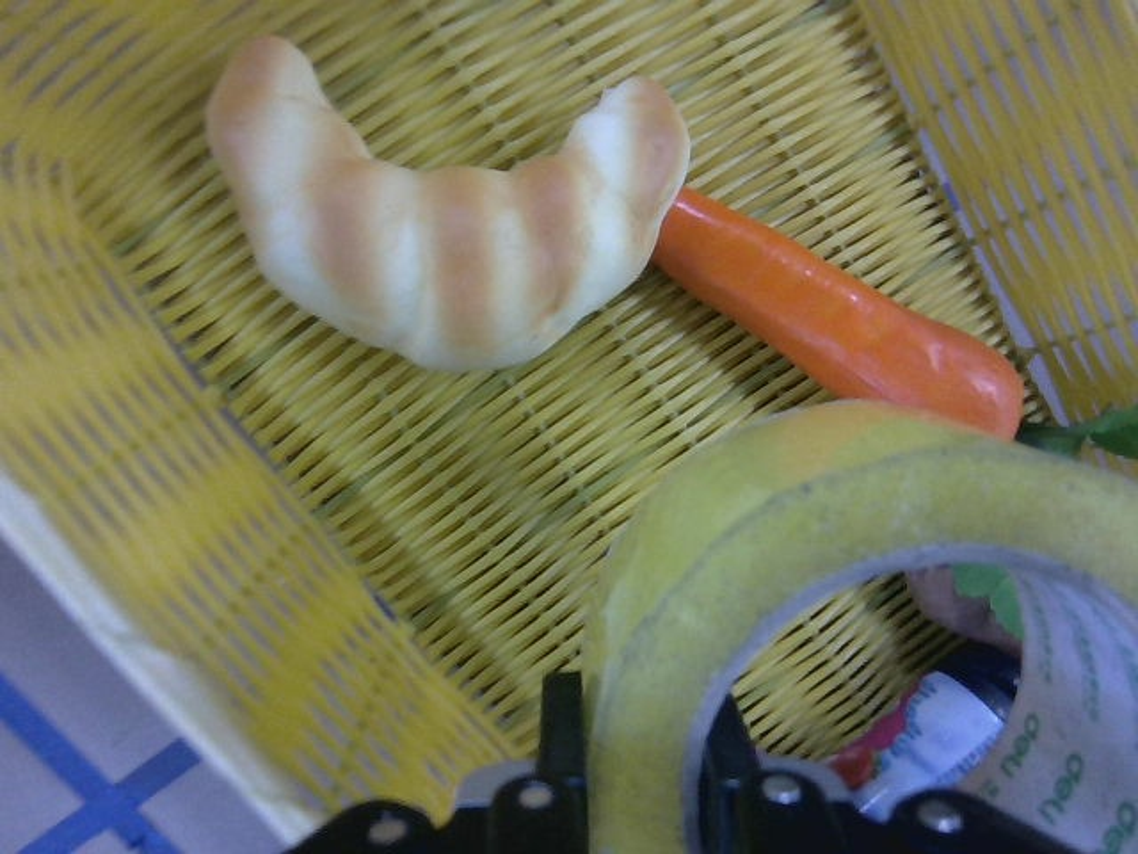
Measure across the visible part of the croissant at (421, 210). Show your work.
Real size ≈ 10.5 cm
Edge pixels: (230, 190), (659, 237)
Size in pixels = √((659 − 230)² + (237 − 190)²) = 432 px
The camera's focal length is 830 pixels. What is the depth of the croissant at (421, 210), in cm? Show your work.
Distance from the camera = focal length × real size ÷ size in pixels = 830 × 10.5 ÷ 432 = 20.2 cm
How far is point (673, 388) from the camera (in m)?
0.26
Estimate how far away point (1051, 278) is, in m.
0.25
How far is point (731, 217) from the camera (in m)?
0.23
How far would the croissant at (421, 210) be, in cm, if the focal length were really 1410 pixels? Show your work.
Distance from the camera = focal length × real size ÷ size in pixels = 1410 × 10.5 ÷ 432 = 34.3 cm
